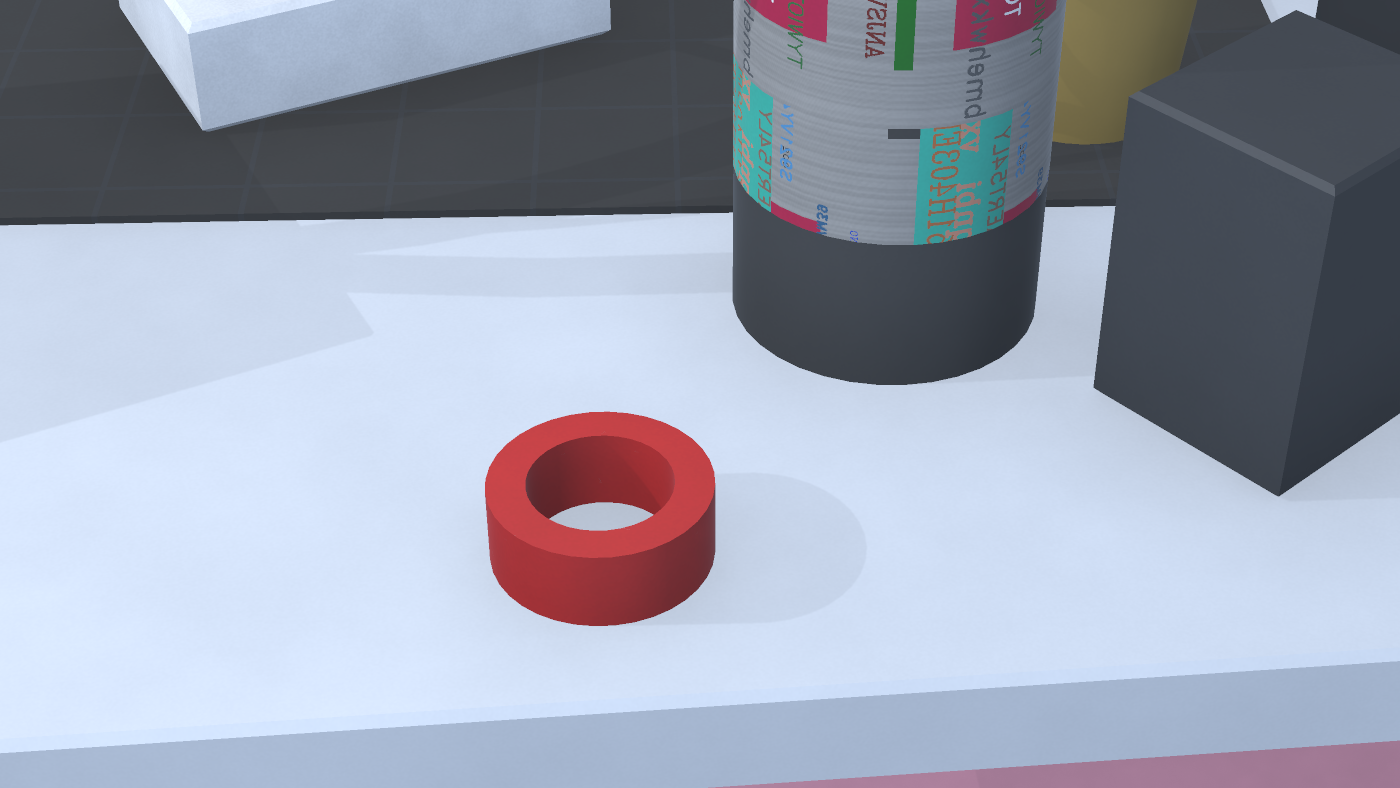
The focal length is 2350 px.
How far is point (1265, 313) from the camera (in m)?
0.505
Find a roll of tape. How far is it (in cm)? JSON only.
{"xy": [601, 560], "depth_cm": 48.3}
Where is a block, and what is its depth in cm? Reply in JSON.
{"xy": [1260, 251], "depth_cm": 49.9}
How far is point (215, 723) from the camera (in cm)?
47.2
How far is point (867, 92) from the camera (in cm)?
51.4
